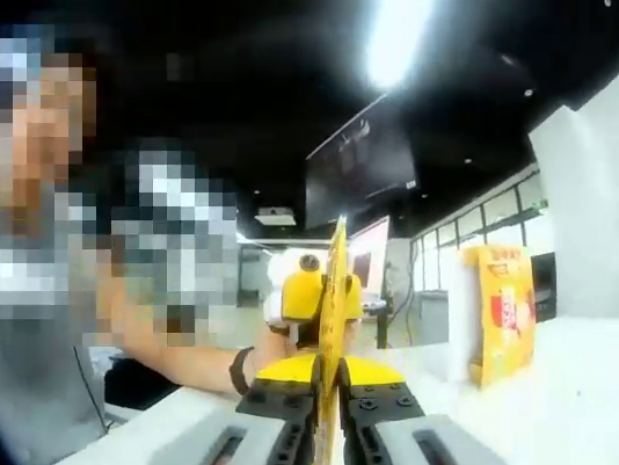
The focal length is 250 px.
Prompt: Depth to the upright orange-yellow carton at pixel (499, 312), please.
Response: 293 mm.

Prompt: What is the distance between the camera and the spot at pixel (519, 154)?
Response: 2311 mm.

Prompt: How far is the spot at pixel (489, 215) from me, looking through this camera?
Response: 3381 mm.

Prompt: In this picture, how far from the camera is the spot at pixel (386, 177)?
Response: 647 mm.

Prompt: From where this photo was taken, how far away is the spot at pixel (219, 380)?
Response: 284 mm.

